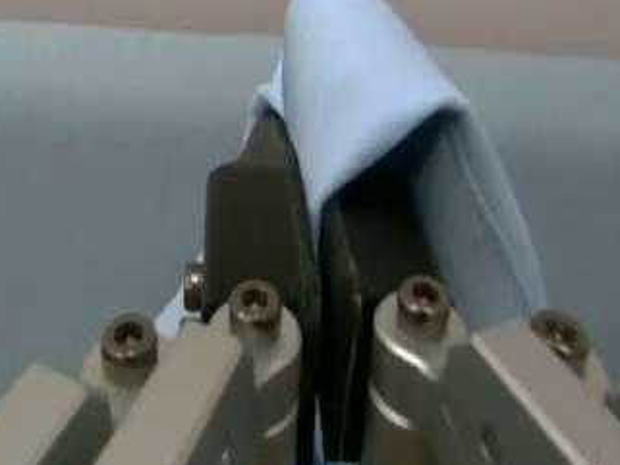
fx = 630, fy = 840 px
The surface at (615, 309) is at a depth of 0.727m.
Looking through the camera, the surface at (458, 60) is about 0.652m away.
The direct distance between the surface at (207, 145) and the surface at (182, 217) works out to 0.059m.
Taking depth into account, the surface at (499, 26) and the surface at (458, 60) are 0.082m apart.
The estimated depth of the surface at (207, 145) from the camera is 0.566m.
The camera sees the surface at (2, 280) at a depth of 0.579m.
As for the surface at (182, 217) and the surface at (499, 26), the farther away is the surface at (499, 26).
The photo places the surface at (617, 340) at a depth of 0.737m.
